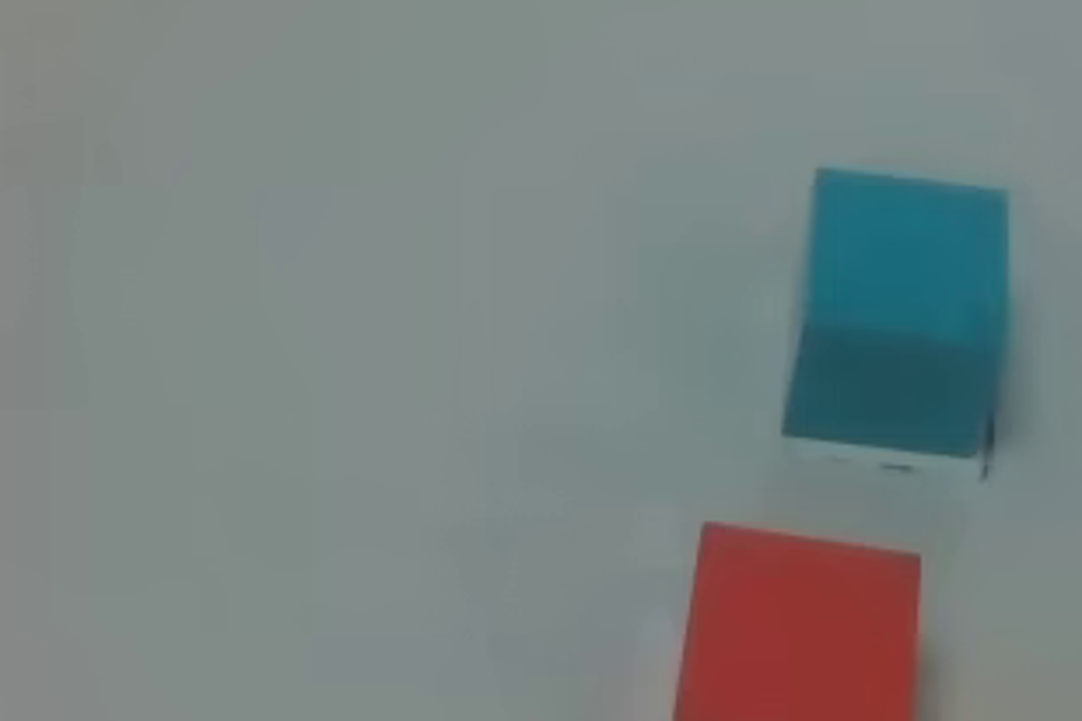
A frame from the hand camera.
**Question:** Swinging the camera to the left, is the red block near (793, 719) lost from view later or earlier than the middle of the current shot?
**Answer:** Earlier.

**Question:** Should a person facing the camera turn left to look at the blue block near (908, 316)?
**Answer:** Yes.

